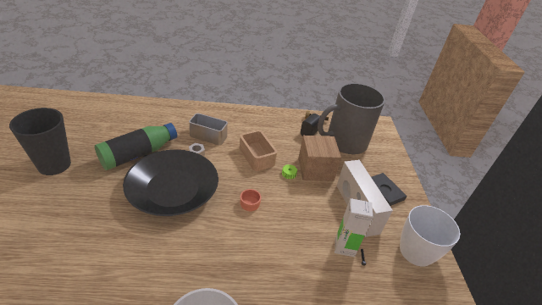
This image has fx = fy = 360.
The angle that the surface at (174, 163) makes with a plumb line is 59 deg.
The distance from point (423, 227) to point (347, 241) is 13.2 centimeters.
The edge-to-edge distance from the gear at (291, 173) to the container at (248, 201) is 6.9 centimeters.
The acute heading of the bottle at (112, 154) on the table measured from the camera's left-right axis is 41 deg.
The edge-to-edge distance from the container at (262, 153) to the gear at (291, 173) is 1.9 centimeters.
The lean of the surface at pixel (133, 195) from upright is 57 deg.
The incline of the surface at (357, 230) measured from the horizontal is 90 deg.
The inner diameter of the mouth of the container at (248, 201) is 2.9 centimeters.
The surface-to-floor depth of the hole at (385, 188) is 0.4 centimeters.
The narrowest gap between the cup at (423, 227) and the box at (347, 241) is 6.0 centimeters.
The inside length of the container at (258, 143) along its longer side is 6.3 centimeters.
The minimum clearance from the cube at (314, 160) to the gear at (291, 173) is 0.9 centimeters.
